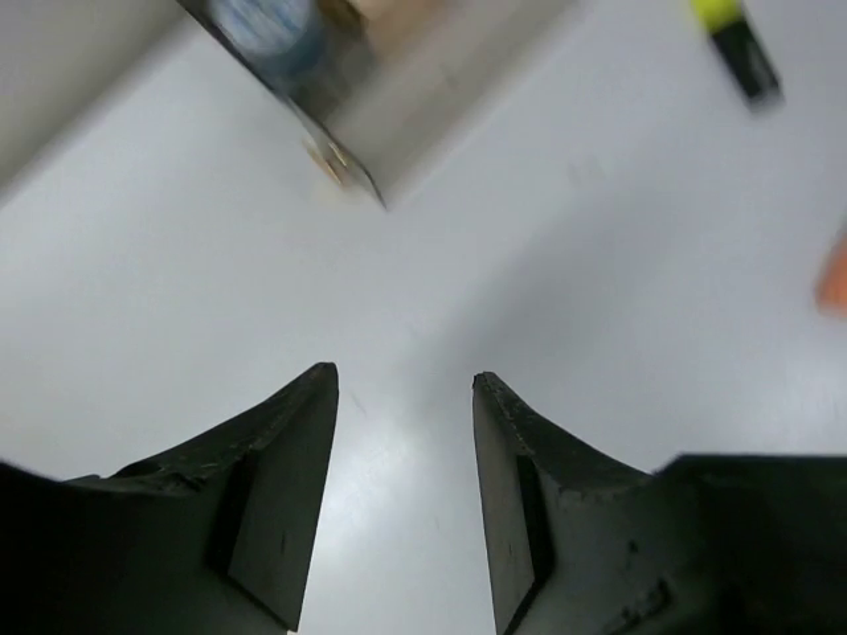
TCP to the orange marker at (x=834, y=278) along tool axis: 6.7 inches
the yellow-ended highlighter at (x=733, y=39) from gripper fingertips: 15.5 inches
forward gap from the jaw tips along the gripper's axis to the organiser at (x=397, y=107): 11.8 inches
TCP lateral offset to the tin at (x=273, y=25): left by 3.7 inches
